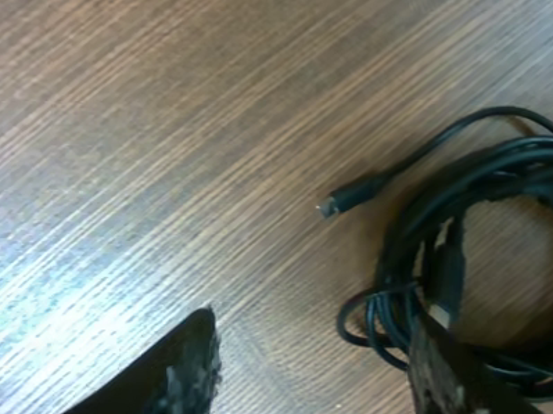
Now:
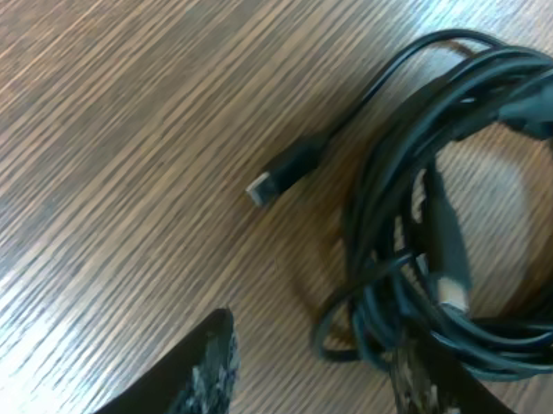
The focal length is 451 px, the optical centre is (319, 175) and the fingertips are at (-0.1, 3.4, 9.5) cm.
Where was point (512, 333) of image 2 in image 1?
[498, 362]
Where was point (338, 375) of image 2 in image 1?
[356, 354]
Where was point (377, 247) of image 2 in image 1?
[394, 271]
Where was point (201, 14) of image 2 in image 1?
[310, 71]
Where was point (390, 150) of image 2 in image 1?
[425, 201]
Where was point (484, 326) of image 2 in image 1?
[477, 351]
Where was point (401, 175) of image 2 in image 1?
[428, 222]
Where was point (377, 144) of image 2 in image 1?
[419, 194]
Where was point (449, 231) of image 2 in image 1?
[453, 274]
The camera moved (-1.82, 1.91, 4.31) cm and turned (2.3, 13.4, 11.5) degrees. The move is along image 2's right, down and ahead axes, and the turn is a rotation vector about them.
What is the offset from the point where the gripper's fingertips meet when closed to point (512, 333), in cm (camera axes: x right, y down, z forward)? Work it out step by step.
In image 1: (498, 362)
Lens distortion: small
Without the rotation = (498, 362) rotated by (-2.3, -13.4, -11.5) degrees = (420, 342)
Shift in x = 420 - 512 = -92 px
Pixels from centre = 420 - 319 = 101 px
Depth = (focal length · move right - pixels from centre · move ahead) / shift = (451 · (-1.82) - 101 · 4.31) / (-92) = (-820.82 - 435.31) / (-92) = -1256.13 / (-92) = 13.7 cm
Right of the camera = (x - centre x) · depth / focal length = (512 - 319) · 13.7 / 451 = 5.9 cm
Down from the camera = (y - centre y) · depth / focal length = (333 - 175) · 13.7 / 451 = 4.8 cm
Offset = (right, down, depth) - fingertips = (5.9, 4.8, 13.7) - (-0.1, 3.4, 9.5) = (6.0, 1.4, 4.2) cm
If I closed now, would that point be between the fingertips? no
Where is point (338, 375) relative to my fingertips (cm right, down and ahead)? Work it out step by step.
In image 1: (356, 354)
Lens distortion: small
Without the rotation = (356, 354) rotated by (-2.3, -13.4, -11.5) degrees = (288, 374)
Shift in x = 288 - 338 = -50 px
Pixels from centre = 288 - 319 = -31 px
Depth = (focal length · move right - pixels from centre · move ahead) / shift = (451 · (-1.82) - (-31) · 4.31) / (-50) = (-820.82 - (-133.61)) / (-50) = -687.21 / (-50) = 13.7 cm
Right of the camera = (x - centre x) · depth / focal length = (338 - 319) · 13.7 / 451 = 0.6 cm
Down from the camera = (y - centre y) · depth / focal length = (375 - 175) · 13.7 / 451 = 6.1 cm
Offset = (right, down, depth) - fingertips = (0.6, 6.1, 13.7) - (-0.1, 3.4, 9.5) = (0.7, 2.7, 4.2) cm
If I closed now, would that point be between the fingertips? no
